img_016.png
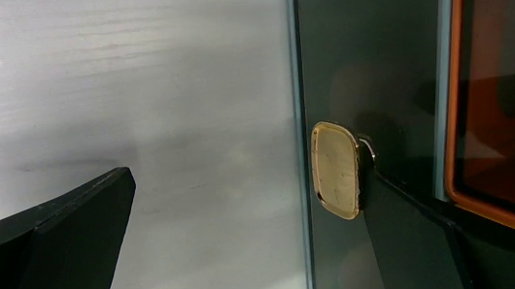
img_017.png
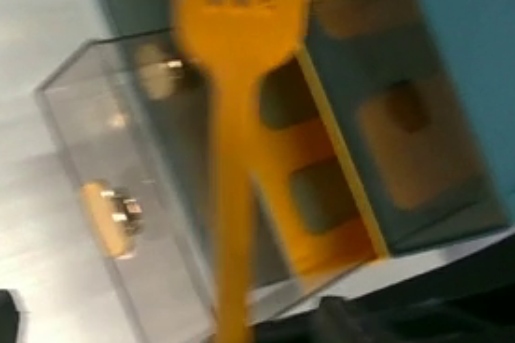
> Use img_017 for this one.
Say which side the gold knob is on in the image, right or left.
left
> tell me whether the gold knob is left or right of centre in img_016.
right
